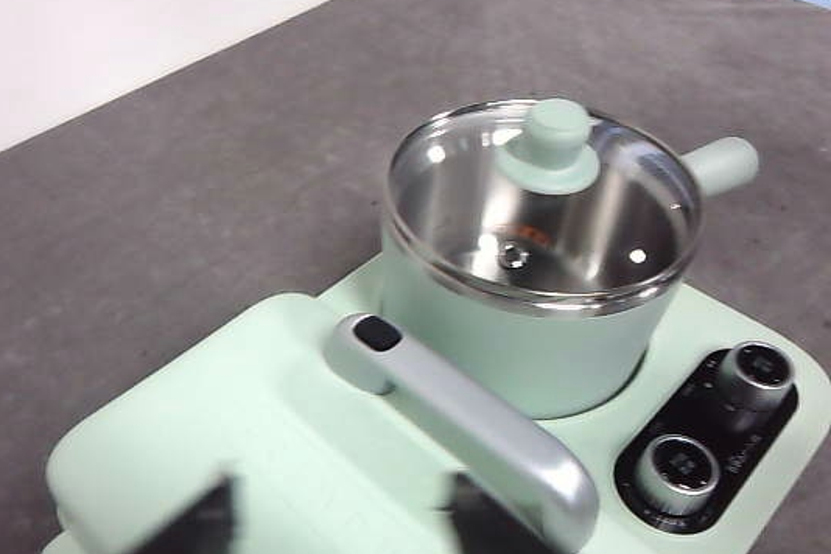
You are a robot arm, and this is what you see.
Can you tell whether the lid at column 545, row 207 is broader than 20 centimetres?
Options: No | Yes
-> No
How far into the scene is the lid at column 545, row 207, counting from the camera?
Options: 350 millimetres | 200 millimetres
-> 350 millimetres
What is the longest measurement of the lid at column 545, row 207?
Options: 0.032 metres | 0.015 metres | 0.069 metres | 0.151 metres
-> 0.151 metres
